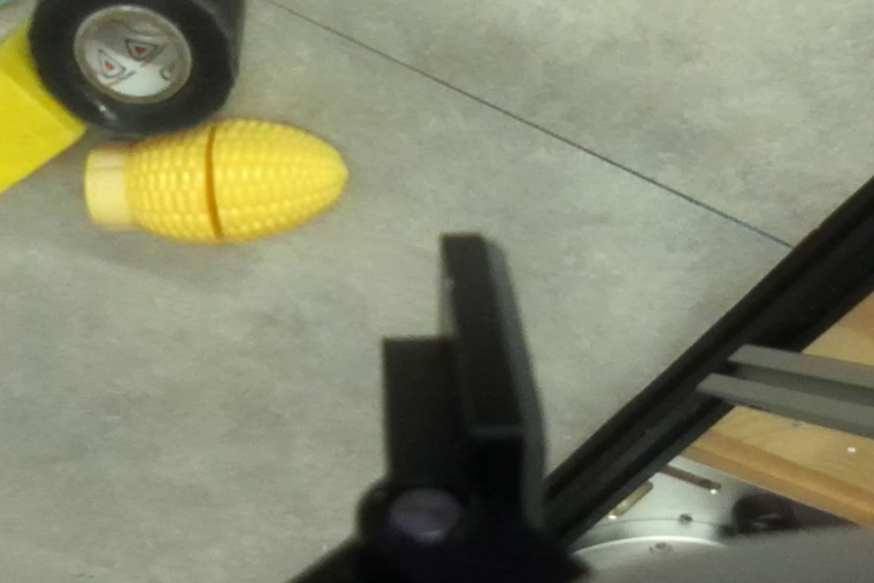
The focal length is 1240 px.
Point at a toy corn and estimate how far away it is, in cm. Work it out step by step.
Pixel: (224, 185)
Edge pixels: (84, 180), (346, 180)
Size in pixels = 346 - 84 = 262 px
Physical size ≈ 8.0 cm
Depth = focal length × physical size / size in pixels = 1240 × 8.0 / 262 = 37.9 cm
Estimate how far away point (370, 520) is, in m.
0.11
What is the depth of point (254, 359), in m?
0.47
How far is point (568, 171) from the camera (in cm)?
40.3
